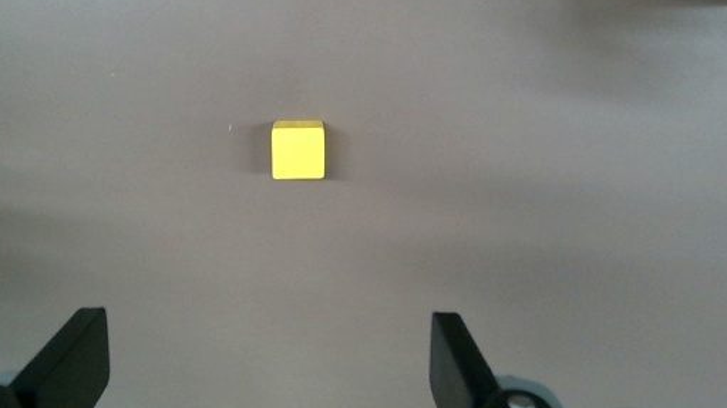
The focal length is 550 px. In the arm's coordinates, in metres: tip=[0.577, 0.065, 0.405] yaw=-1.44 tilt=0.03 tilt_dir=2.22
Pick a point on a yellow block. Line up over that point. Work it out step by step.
Yellow block: at (299, 141)
Where the gripper would land: (305, 139)
Error right in the image ≈ -0.005 m
Error up in the image ≈ -0.001 m
Image right, in the arm's axes = (cos(yaw), sin(yaw)) = (cos(-1.44), sin(-1.44)) = (0.130, -0.991)
Image up, in the arm's axes = (-sin(yaw), cos(yaw)) = (0.991, 0.130)
Move = error right × image right + error up × image up = -0.005 × (0.130, -0.991) + (-0.001) × (0.991, 0.130) = (-0.002, 0.005) m
Target = tip + move = (0.577, 0.065) + (-0.002, 0.005) = (0.575, 0.070) m
Length of the move = √((-0.002)² + 0.005²) = 0.005 m
Lined up before moving (within 0.02 m)? 0.005 < 0.02, so yes
